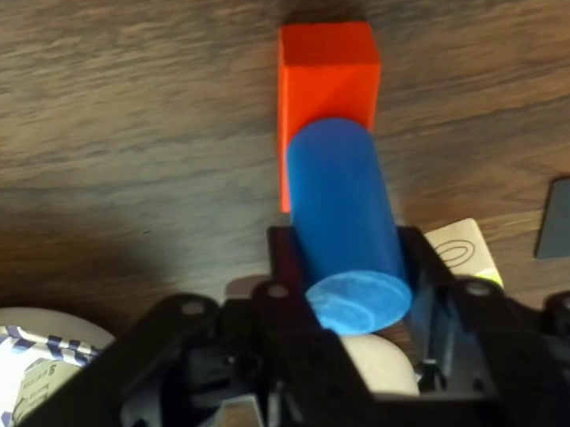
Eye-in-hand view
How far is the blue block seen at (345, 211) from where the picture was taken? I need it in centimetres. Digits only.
15
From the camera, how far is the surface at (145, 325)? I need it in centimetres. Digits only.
11
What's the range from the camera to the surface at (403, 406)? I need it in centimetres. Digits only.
10
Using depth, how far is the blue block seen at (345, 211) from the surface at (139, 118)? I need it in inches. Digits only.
4
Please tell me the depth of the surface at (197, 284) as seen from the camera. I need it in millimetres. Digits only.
282
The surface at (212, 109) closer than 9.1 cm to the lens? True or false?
false
